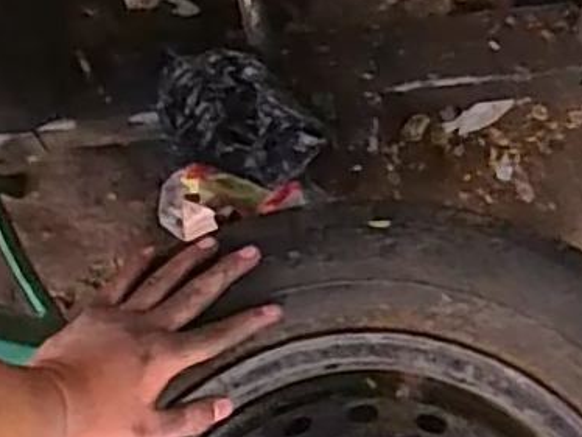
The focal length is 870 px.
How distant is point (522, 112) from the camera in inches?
48.84

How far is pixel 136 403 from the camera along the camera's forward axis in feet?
1.783

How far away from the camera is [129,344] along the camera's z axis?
556mm

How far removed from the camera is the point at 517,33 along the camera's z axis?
3.849ft

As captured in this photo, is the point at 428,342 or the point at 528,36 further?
the point at 528,36

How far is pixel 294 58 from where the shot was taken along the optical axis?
3.910 ft

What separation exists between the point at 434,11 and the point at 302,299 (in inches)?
31.50

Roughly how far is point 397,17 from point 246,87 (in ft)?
0.821

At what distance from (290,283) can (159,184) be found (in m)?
0.736

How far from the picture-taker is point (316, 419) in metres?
0.594

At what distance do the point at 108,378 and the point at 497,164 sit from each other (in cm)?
83.4

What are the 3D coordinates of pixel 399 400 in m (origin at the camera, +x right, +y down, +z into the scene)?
(0.073, 0.123, 0.590)

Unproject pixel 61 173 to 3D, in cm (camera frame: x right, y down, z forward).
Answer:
(-33.5, -6.7, 130.3)

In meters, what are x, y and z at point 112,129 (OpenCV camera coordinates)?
(-0.239, -0.120, 1.191)

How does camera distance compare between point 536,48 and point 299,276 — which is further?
point 536,48

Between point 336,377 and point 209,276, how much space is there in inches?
4.70

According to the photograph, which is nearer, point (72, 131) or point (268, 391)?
point (268, 391)

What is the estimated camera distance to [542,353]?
55.5 centimetres

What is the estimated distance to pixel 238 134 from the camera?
3.723 ft

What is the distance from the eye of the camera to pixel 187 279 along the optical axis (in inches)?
22.85

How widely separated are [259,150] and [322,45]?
18.2 cm
